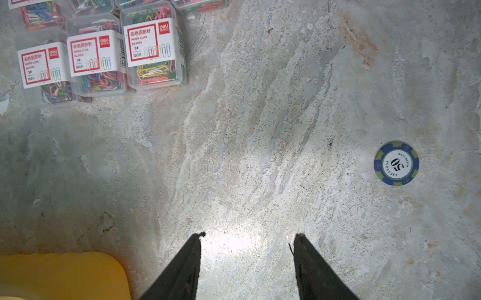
- Quick one: fingertip distance to the blue poker chip near 396,160?
- That's about 6.7 inches.
